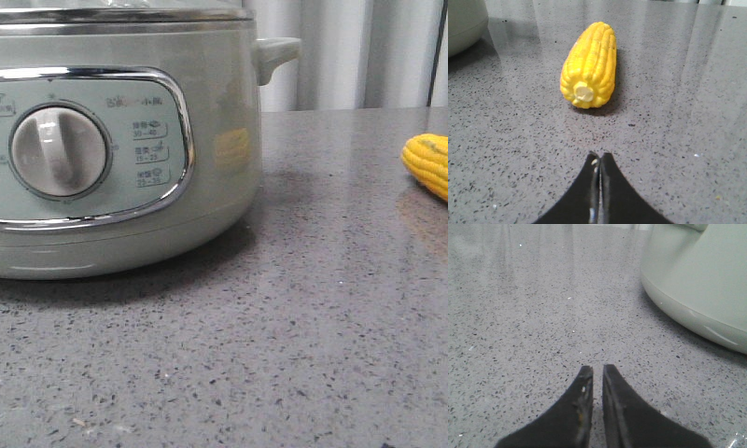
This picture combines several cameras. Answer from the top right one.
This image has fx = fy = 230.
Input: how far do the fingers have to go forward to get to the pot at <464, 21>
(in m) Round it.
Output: 0.20 metres more.
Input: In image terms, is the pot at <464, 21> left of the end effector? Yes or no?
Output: Yes.
